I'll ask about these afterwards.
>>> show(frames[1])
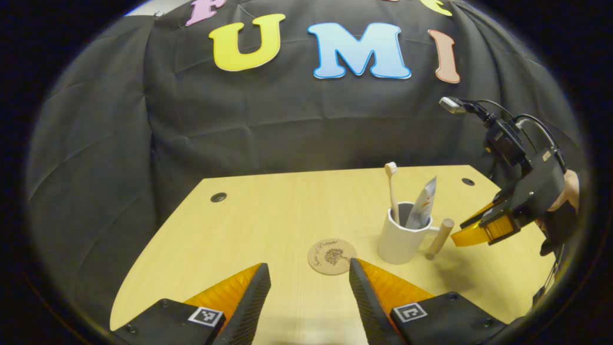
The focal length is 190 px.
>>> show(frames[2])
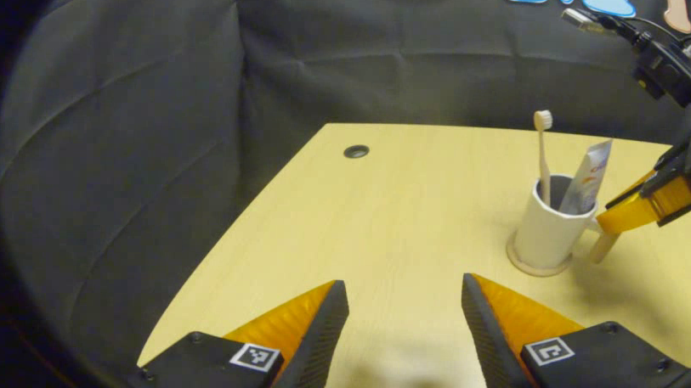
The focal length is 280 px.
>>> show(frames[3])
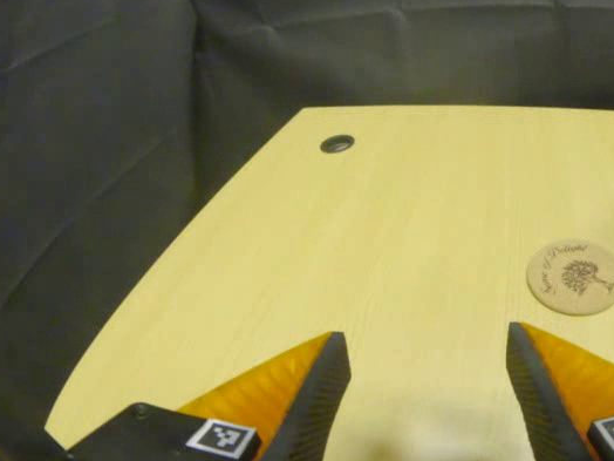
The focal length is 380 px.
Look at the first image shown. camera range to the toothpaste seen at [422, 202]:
24.5 cm
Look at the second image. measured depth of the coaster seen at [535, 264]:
25.0 cm
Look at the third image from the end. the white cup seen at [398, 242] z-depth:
26.6 cm
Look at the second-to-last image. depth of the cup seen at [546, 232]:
21.9 cm
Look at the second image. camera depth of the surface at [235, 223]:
42.8 cm
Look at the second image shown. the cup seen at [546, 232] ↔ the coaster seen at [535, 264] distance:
6.1 cm
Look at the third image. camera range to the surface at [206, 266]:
43.2 cm
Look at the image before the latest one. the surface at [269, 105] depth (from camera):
88.5 cm
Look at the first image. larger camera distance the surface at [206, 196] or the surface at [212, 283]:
the surface at [206, 196]
